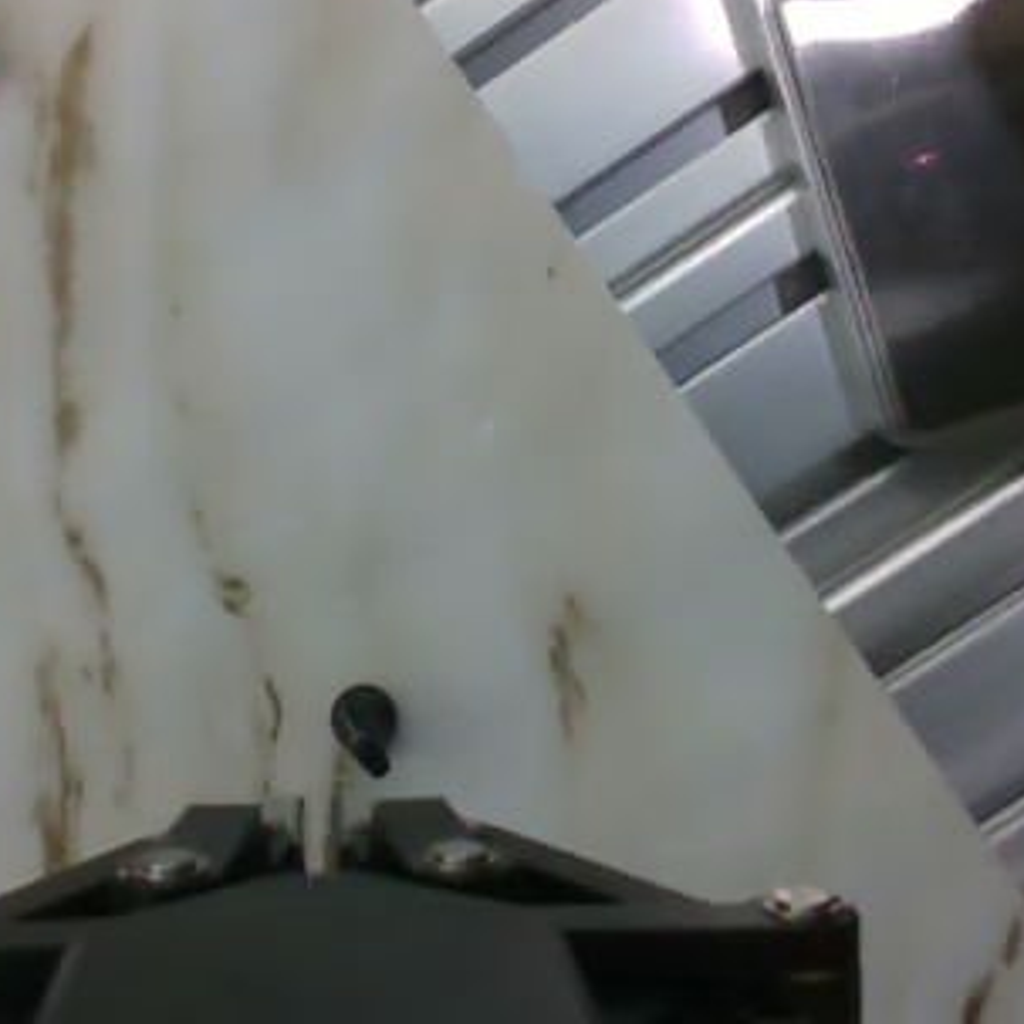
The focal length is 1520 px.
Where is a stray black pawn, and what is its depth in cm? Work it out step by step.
Pixel: (359, 721)
Edge pixels: (364, 684), (364, 772)
Apparent size = 772 − 684 = 88 px
Actual size ≈ 1.9 cm
Distance = focal length × actual size / apparent size = 1520 × 1.9 / 88 = 32.8 cm
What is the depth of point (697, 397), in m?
0.338
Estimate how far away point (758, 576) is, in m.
0.336
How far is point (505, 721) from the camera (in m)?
0.339
